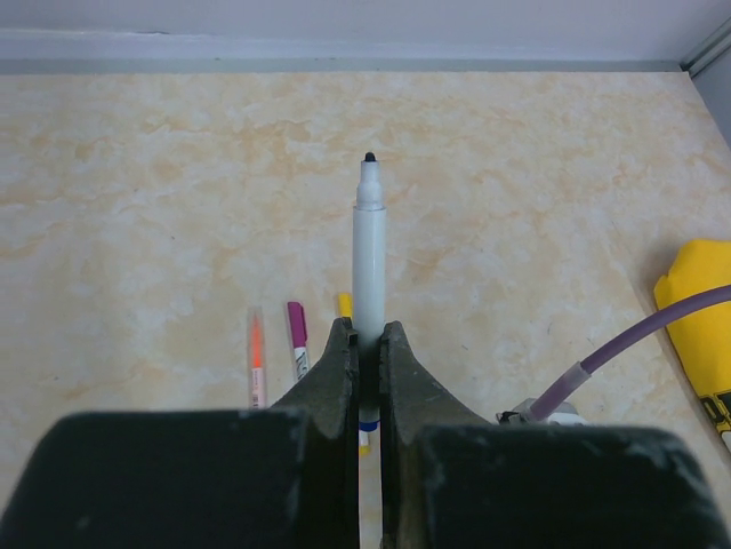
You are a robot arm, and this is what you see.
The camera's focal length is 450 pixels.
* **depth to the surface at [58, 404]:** 336 millimetres
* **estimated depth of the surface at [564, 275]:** 498 millimetres
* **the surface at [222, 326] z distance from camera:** 386 millimetres
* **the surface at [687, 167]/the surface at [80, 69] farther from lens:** the surface at [687, 167]
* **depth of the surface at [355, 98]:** 512 millimetres
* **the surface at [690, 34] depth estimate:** 678 millimetres
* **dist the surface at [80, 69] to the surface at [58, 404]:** 326 millimetres
